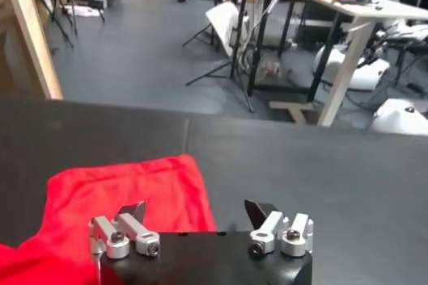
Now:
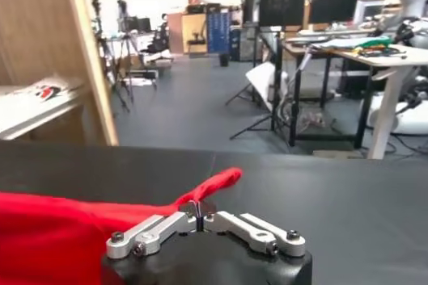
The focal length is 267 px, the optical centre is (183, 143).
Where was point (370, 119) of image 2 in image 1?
[327, 73]
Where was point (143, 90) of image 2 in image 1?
[89, 22]
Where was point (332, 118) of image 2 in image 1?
[287, 68]
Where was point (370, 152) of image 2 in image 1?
[325, 109]
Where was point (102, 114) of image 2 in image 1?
[32, 48]
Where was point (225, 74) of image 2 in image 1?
[182, 11]
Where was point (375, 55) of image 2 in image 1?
[350, 3]
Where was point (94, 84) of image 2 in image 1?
[17, 5]
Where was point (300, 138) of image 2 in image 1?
[258, 88]
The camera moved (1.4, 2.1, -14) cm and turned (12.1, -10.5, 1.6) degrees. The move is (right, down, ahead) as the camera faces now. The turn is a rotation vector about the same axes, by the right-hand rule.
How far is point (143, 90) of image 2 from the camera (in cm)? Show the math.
In image 1: (89, 22)
Lens distortion: small
With the camera's turn undone = (89, 22) rotated by (-12.1, 10.5, -1.6) degrees = (143, 90)
Shift in x = 143 - 143 = 0 px, too small to triangulate
Depth: about 415.9 cm
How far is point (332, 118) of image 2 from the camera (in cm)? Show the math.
In image 1: (287, 68)
Lens distortion: small
With the camera's turn undone = (287, 68) rotated by (-12.1, 10.5, -1.6) degrees = (341, 119)
Shift in x = 341 - 332 = 9 px, too small to triangulate
Depth: about 263.4 cm
